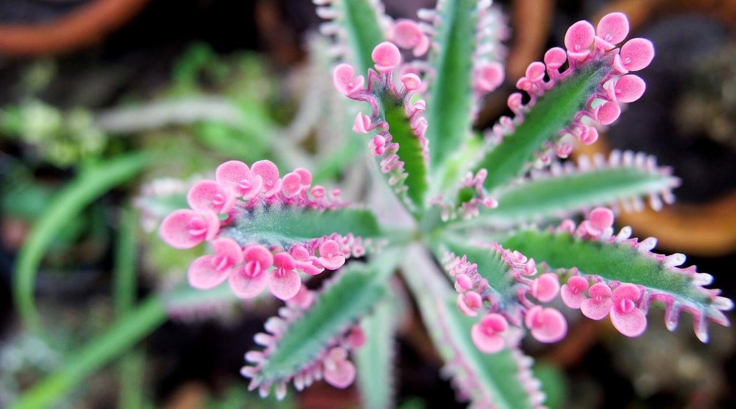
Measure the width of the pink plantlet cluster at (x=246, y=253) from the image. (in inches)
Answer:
0.9 inches.
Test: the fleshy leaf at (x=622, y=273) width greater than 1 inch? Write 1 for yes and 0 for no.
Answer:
0
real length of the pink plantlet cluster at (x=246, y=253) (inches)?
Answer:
1.3 inches.
